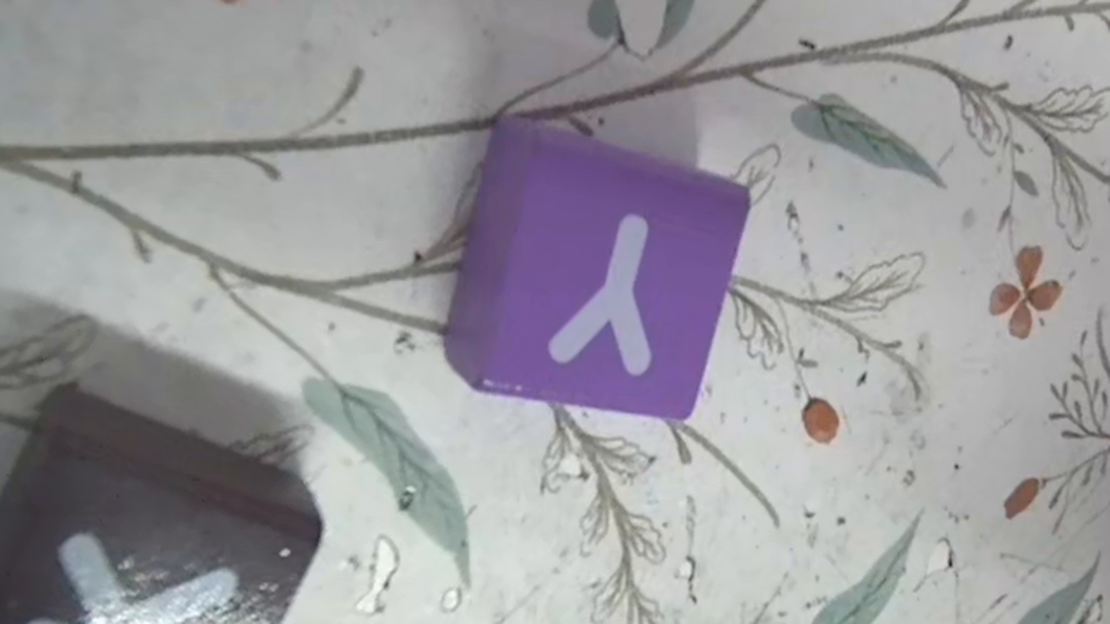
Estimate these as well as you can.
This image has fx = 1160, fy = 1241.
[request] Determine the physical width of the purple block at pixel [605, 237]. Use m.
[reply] 0.032 m.
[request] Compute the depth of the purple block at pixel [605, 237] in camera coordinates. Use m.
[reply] 0.135 m.
